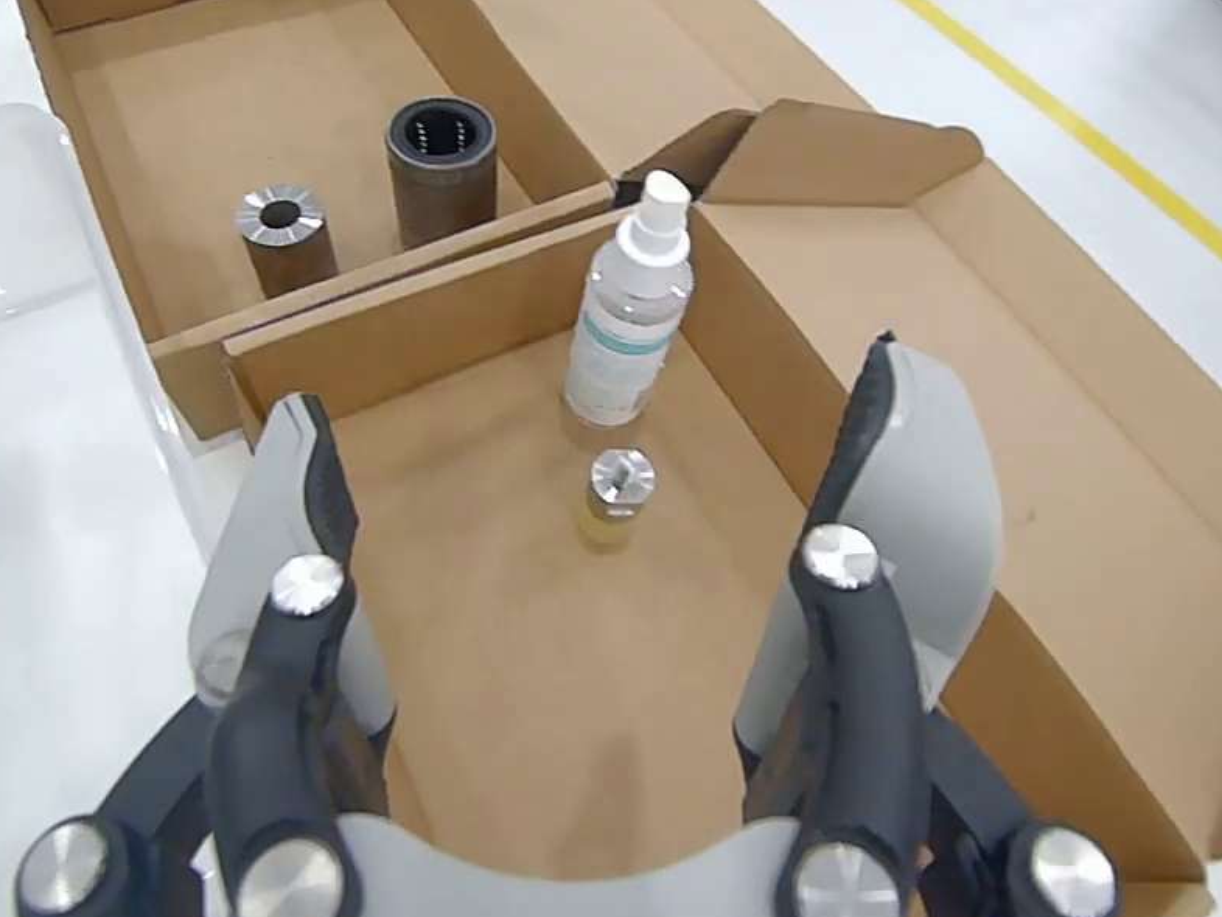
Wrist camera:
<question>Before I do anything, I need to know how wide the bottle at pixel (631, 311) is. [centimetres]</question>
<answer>Probably around 3.9 cm.</answer>
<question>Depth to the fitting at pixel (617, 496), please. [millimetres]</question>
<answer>Estimated at 290 mm.</answer>
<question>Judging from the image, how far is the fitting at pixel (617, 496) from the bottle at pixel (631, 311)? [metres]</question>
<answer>About 0.072 m, straight-line.</answer>
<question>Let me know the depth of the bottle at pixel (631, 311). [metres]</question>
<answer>The bottle at pixel (631, 311) sits about 0.277 m away.</answer>
